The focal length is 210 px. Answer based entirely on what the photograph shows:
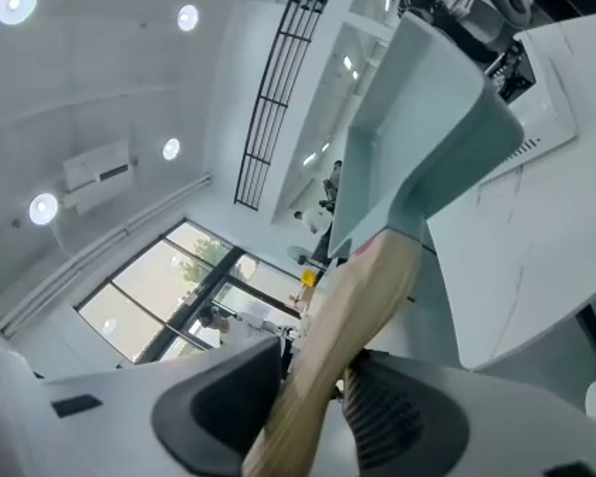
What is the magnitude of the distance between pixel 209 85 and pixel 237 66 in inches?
33.99

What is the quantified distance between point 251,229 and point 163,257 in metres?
2.299

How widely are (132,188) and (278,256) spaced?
3.834 m

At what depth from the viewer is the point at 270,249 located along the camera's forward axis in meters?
5.413

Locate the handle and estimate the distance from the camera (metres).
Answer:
[331, 347], 0.079 metres

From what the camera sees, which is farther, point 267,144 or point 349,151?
point 267,144

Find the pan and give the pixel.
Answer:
(423, 119)

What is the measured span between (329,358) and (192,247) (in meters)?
5.582

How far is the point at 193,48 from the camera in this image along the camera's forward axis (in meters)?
3.354

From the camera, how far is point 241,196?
6.058m

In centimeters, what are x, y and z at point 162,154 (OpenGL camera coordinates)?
(-321.8, 197.5, -442.9)

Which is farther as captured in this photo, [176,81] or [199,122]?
[199,122]

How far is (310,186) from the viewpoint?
21.684 ft

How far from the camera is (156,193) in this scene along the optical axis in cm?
491.7

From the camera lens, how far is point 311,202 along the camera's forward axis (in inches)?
258.54

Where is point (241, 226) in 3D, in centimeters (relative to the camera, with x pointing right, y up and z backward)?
(-150.6, 32.2, -565.6)

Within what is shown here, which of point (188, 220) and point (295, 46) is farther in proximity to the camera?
point (188, 220)

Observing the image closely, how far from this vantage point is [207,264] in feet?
15.742

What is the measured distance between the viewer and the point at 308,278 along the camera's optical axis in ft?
15.909
